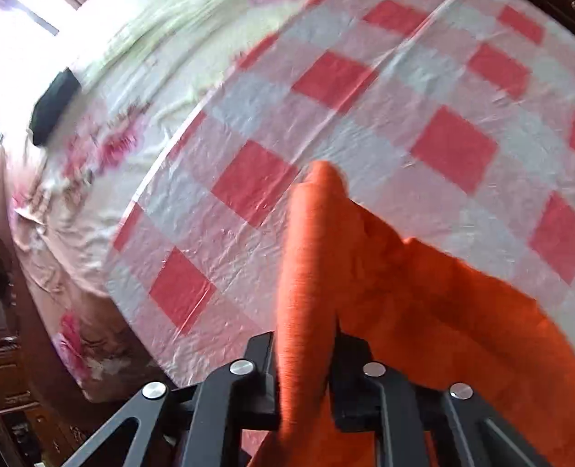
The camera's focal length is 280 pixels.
<question>Quick one: depth of the point at (x=339, y=48) (centimetres)? Leave out the unit.</question>
<answer>21.7</answer>
<question>does the point at (x=478, y=234) sit further than 7 centimetres away from the lens</question>
<answer>yes</answer>
<question>Work out which of the point at (x=230, y=134) and the point at (x=413, y=189) is closer to the camera.</question>
<answer>point at (x=413, y=189)</answer>
<question>Give me the depth of the point at (x=381, y=134). Use centimetres. Leave out the unit.</question>
<answer>19.5</answer>
<question>Which is nearest the camera out of the point at (x=377, y=416) and the point at (x=437, y=34)?</question>
<answer>point at (x=377, y=416)</answer>
<question>How far apart, point to point, are the point at (x=478, y=234) and the point at (x=413, y=189) (centimetres)? Leave out the unit.</question>
<answer>5.7</answer>
